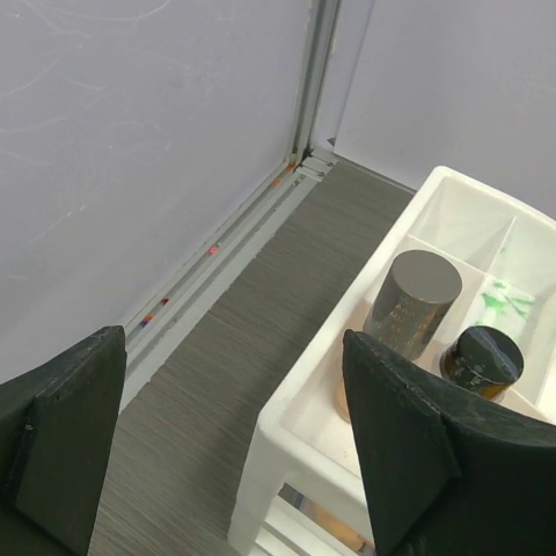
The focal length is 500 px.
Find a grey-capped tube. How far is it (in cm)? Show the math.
Position in the image: (412, 304)
Edges: (383, 283), (443, 319)
Size in the image = sqrt((443 - 383)^2 + (319 - 283)^2) = 70 px
Physical size: about 2.8 cm
Distance from the camera = focal length * physical size / size in the image = 500 * 2.8 / 70 = 20.0 cm
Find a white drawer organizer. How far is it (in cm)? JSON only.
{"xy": [538, 260], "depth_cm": 33.4}
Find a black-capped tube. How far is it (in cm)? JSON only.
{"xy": [481, 357], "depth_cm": 21.6}
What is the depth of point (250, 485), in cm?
28.0
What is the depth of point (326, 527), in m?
0.305
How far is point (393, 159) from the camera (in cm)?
73.6
